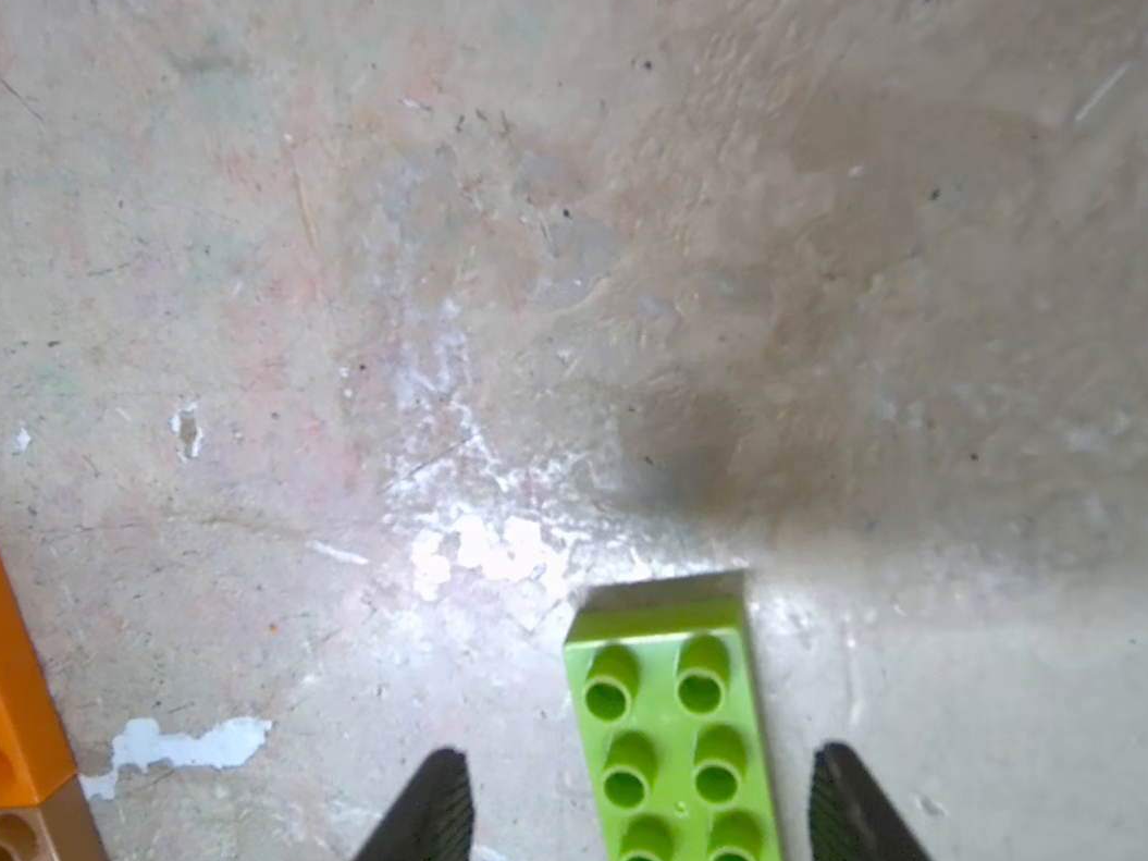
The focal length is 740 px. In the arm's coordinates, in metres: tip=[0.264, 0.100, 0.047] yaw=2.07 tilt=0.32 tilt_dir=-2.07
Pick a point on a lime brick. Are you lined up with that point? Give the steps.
Lime brick: at (678, 806)
Spot straight below the gripper: (668, 662)
Offset right in the image ≈ 0.003 m
Offset up in the image ≈ -0.026 m
Image right, in the arm's axes = (cos(yaw), sin(yaw)) = (cos(2.07), sin(2.07)) = (-0.479, 0.878)
Image up, in the arm's axes = (-sin(yaw), cos(yaw)) = (-0.878, -0.479)
Move = offset right × image right + offset up × image up = 0.003 × (-0.479, 0.878) + (-0.026) × (-0.878, -0.479) = (0.021, 0.015) m
New position = tip + move = (0.264, 0.100) + (0.021, 0.015) = (0.285, 0.115) m
Length of the move = √(0.021² + 0.015²) = 0.026 m
Lined up (within 0.02 m)? 0.026 ≥ 0.02, so no
